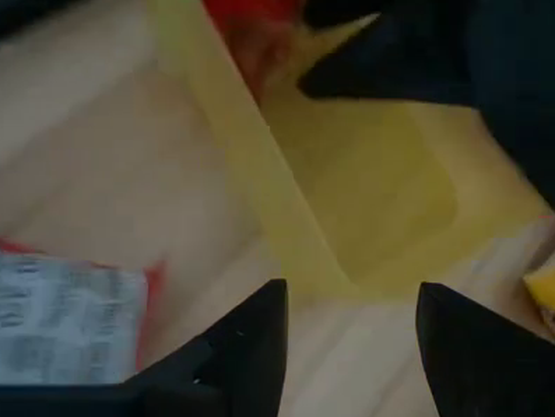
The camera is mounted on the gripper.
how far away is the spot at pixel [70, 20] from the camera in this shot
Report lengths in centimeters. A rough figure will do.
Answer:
It's about 21 cm away.
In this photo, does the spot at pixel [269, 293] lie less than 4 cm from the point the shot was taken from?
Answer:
nope
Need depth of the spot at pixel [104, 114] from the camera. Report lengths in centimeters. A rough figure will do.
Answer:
About 20 cm from the camera.
